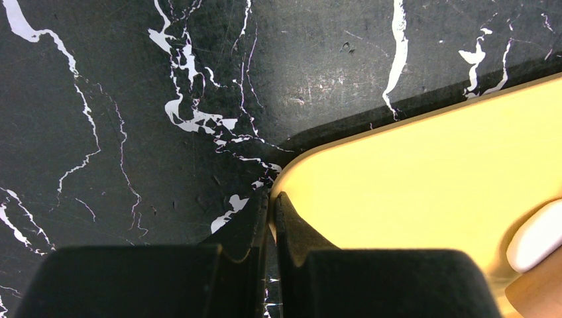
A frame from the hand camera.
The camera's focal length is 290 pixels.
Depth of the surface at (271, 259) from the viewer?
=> In this image, the depth of the surface at (271, 259) is roughly 6.8 in.
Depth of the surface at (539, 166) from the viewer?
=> In this image, the depth of the surface at (539, 166) is roughly 6.4 in.
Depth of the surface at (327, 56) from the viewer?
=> In this image, the depth of the surface at (327, 56) is roughly 4.8 in.
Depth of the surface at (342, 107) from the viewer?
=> In this image, the depth of the surface at (342, 107) is roughly 5.3 in.
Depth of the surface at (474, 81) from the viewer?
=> In this image, the depth of the surface at (474, 81) is roughly 5.4 in.
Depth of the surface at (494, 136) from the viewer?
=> In this image, the depth of the surface at (494, 136) is roughly 5.9 in.
